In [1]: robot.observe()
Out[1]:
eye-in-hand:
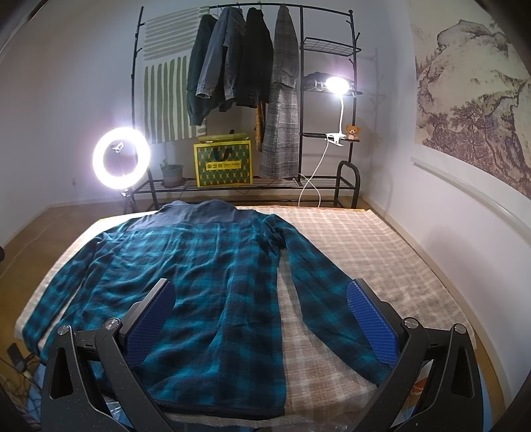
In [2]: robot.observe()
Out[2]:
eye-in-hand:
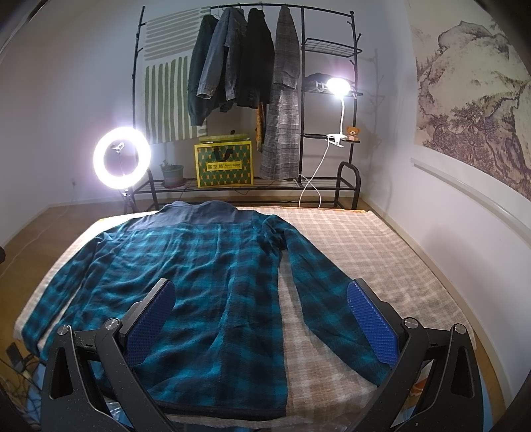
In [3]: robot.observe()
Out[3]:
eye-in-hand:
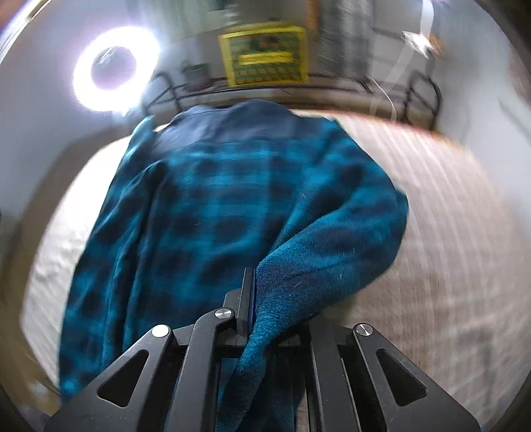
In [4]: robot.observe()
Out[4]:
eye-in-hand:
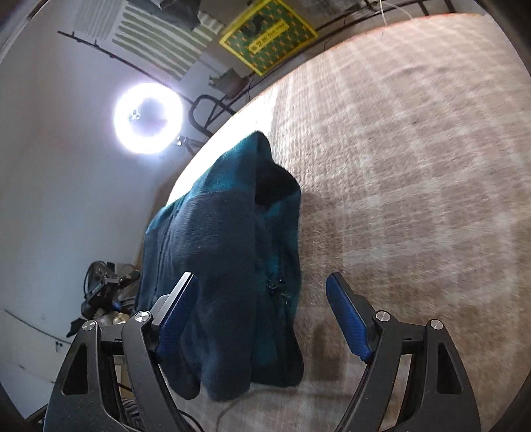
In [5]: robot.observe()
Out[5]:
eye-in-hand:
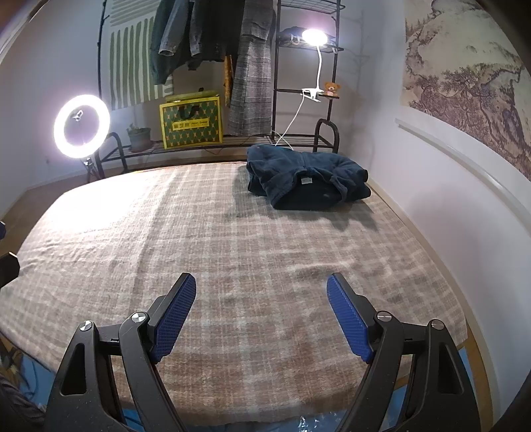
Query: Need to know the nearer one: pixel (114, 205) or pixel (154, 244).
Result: pixel (154, 244)
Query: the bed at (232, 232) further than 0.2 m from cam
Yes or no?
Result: yes
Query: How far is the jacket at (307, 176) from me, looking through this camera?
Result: 0.427 m
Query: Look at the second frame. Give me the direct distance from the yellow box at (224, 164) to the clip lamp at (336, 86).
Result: 0.749 m
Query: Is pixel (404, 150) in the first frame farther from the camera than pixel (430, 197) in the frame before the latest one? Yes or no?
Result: yes
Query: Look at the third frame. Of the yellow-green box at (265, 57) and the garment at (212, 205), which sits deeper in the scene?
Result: the yellow-green box
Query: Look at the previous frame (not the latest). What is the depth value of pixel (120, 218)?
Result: 2.154 m
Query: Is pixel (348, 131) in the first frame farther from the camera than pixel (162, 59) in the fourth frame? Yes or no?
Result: yes
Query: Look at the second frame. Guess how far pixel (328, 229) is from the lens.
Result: 0.622 m
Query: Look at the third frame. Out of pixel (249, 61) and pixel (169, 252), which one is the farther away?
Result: pixel (249, 61)
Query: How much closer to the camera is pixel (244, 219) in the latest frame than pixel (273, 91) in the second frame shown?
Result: 0.440 m
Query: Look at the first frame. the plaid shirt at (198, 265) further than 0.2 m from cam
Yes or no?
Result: yes
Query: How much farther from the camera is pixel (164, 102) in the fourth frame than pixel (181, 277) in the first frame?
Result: 0.174 m
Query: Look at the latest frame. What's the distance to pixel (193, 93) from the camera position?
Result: 0.929 m
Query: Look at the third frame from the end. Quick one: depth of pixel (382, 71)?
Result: 0.858 m
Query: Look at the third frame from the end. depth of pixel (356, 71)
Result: 0.556 m
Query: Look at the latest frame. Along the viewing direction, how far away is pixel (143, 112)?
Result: 0.942 m
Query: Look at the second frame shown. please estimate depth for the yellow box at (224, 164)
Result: 1.127 m
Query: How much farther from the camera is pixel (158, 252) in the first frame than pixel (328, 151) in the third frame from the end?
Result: 0.205 m
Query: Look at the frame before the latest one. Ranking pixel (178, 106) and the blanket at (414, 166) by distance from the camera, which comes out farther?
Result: pixel (178, 106)
